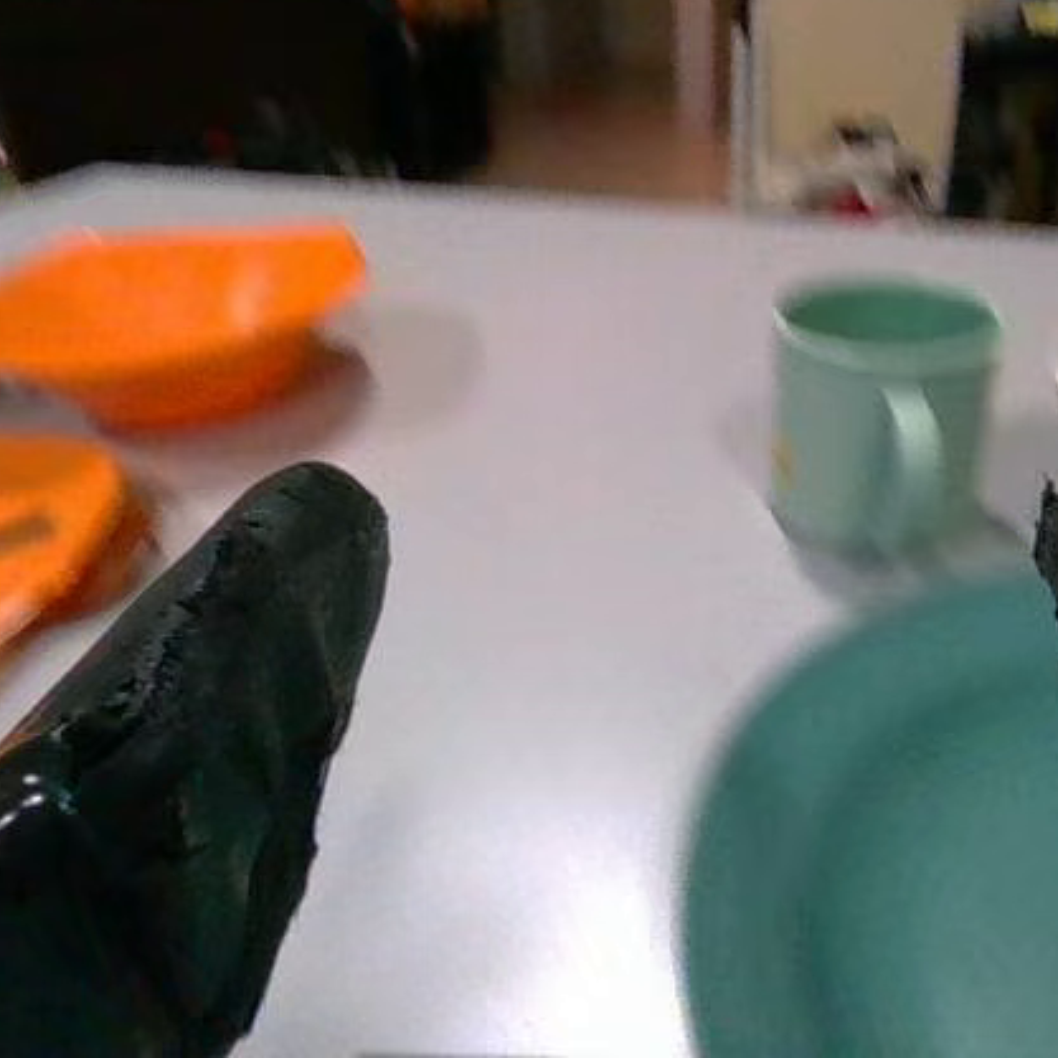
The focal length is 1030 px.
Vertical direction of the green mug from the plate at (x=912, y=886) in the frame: up
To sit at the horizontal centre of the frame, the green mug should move left.
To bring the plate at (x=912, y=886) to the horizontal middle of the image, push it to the left.
